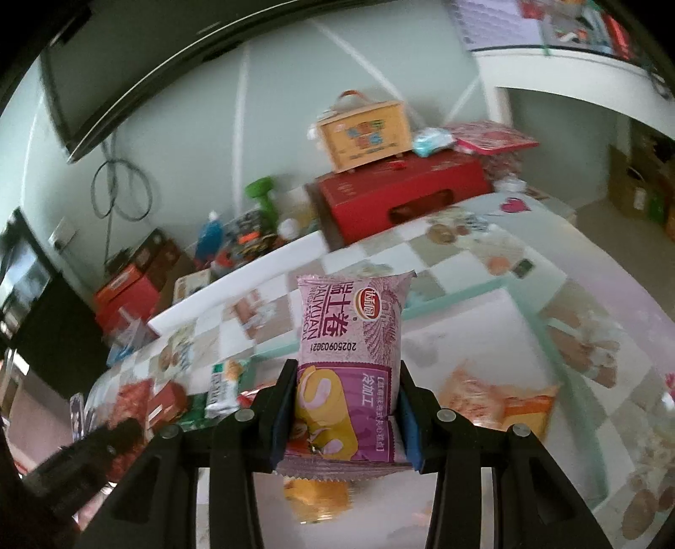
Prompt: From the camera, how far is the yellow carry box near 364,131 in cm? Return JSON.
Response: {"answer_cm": 49.6}

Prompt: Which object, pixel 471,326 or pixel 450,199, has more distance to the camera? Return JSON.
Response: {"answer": "pixel 450,199"}

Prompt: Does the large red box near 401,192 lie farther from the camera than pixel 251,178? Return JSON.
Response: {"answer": false}

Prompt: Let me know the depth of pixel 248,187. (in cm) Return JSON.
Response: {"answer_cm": 57.8}

